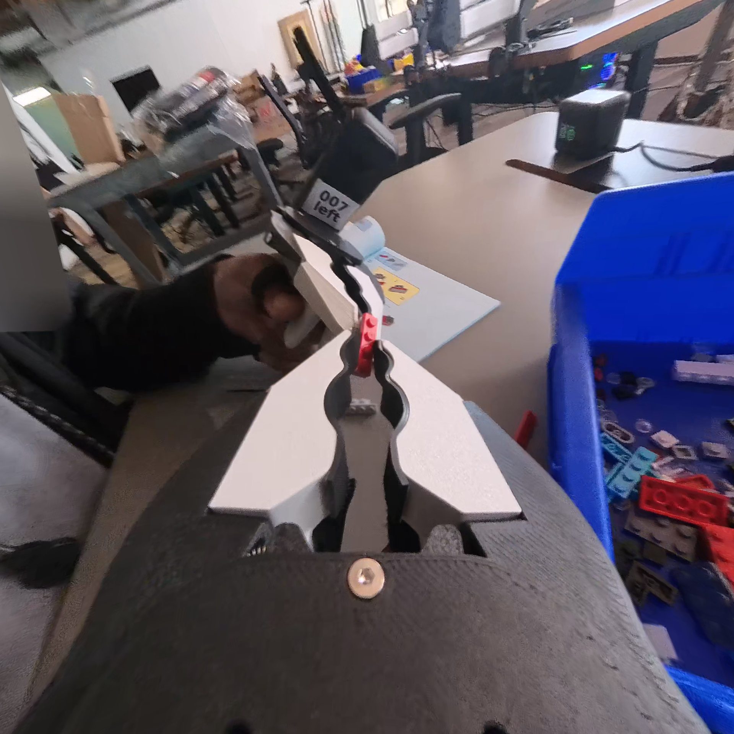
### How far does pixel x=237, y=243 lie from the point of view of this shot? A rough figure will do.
~2.2 m.

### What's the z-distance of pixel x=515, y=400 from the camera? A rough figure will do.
~0.2 m.

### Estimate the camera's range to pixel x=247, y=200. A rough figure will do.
~4.1 m.

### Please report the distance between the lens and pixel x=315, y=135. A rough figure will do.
~2.7 m.

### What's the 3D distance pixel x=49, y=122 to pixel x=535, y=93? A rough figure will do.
~6.8 m.

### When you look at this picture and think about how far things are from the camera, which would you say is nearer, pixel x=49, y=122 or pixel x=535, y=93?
Pixel x=535, y=93.

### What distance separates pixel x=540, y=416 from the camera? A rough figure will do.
~0.2 m.

